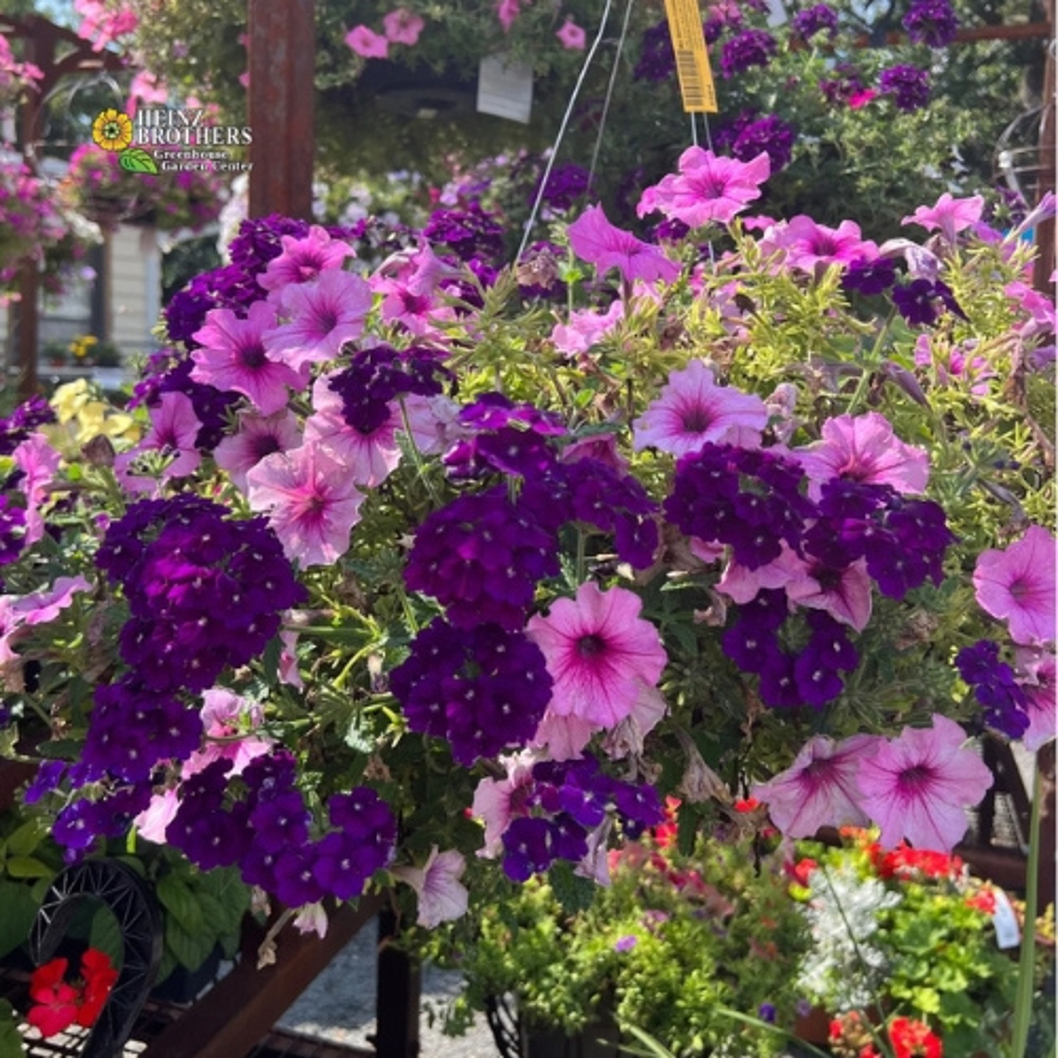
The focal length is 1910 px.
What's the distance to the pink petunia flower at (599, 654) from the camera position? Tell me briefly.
Looks like 0.886 m.

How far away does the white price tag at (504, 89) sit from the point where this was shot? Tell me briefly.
About 2.194 m.

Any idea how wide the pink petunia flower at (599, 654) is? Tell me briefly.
Somewhere near 0.067 m.

